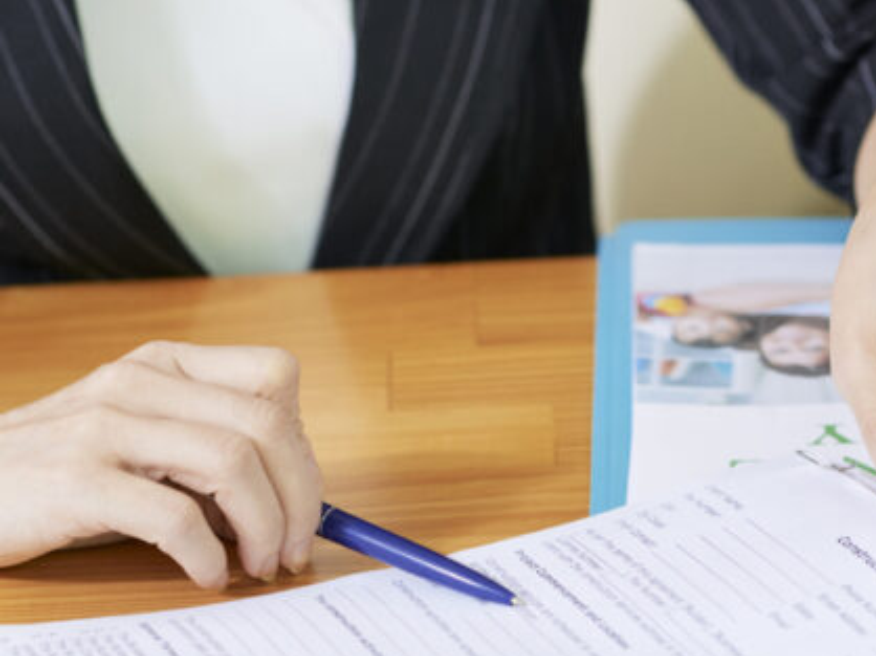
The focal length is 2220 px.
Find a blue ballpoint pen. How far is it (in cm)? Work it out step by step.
Location: (407, 556)
Edge pixels: (321, 518), (516, 600)
Size in the image = sqrt((516 - 321)^2 + (600 - 518)^2) = 212 px
True size ≈ 9.0 cm
Depth = focal length * true size / size in the image = 2220 * 9.0 / 212 = 94.2 cm
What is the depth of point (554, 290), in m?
1.27
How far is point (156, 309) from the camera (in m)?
1.27
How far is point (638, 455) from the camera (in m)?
1.06
